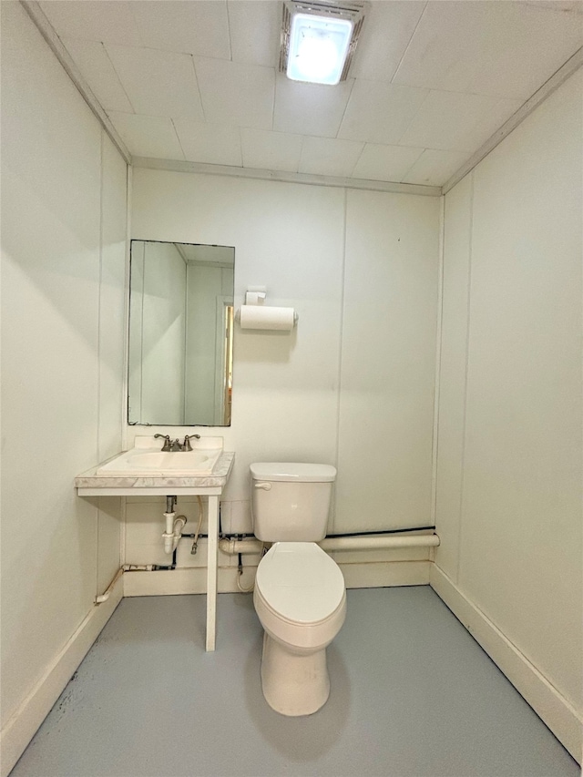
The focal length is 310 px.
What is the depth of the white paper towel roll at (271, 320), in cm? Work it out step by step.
Edges: (239, 317), (295, 319)
True size ≈ 29.6 cm
Size in the image = sqrt((295 - 239)^2 + (319 - 317)^2) = 56 px
Depth = focal length * true size / size in the image = 310 * 29.6 / 56 = 163.9 cm
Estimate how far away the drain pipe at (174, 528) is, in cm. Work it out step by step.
Edges: (174, 495), (169, 554)
True size ≈ 28.3 cm
Size in the image = sqrt((174 - 169)^2 + (554 - 495)^2) = 59 px
Depth = focal length * true size / size in the image = 310 * 28.3 / 59 = 148.7 cm
